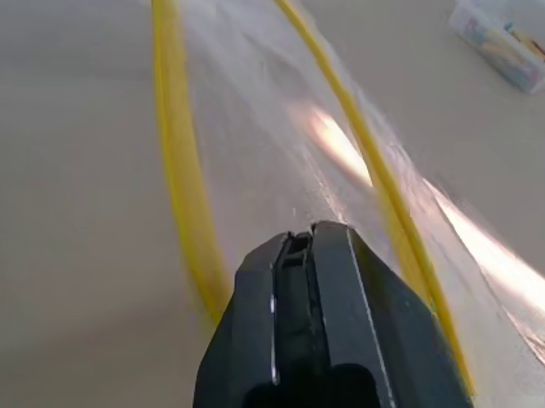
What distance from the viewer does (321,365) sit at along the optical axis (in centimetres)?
6.2

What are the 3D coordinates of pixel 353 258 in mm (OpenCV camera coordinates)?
(12, 8, 75)

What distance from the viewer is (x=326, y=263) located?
75 mm

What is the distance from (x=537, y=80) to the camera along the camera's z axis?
0.427 meters

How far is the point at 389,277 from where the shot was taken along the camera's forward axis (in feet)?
0.241

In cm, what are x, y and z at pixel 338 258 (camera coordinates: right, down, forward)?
(1.0, 0.8, 7.5)

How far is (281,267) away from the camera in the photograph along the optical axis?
0.260 feet

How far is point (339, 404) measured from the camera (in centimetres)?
6.2

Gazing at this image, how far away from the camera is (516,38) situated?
17.21 inches

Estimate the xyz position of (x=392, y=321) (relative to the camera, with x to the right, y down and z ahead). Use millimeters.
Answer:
(15, 15, 66)

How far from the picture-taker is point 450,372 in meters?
0.061

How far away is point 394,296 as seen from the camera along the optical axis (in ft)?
0.230
